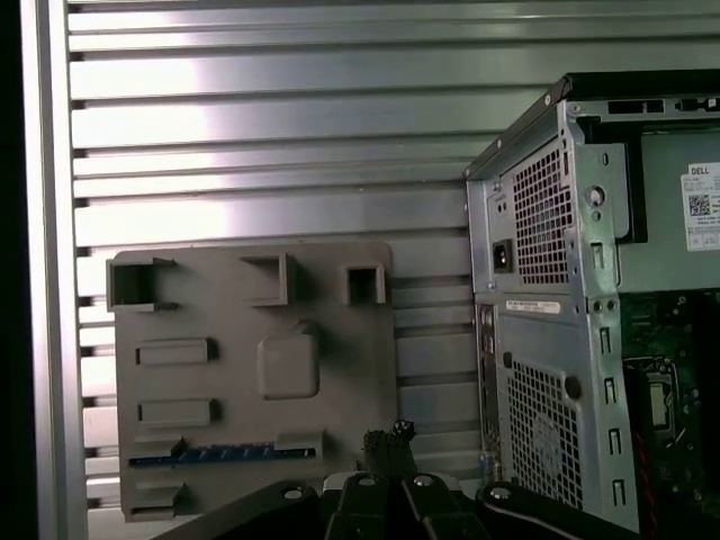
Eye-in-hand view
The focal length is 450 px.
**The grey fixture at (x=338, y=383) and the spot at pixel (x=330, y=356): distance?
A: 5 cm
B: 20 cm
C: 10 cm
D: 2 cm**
D

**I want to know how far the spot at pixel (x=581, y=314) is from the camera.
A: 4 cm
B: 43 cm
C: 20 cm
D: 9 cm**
C

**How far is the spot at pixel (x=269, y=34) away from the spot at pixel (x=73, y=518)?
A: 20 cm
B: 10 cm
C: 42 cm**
C

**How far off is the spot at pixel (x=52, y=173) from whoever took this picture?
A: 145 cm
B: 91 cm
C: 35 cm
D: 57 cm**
C

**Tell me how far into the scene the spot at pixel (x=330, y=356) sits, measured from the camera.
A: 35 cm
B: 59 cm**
A

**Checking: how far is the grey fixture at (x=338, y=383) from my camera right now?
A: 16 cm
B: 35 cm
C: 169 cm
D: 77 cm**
B

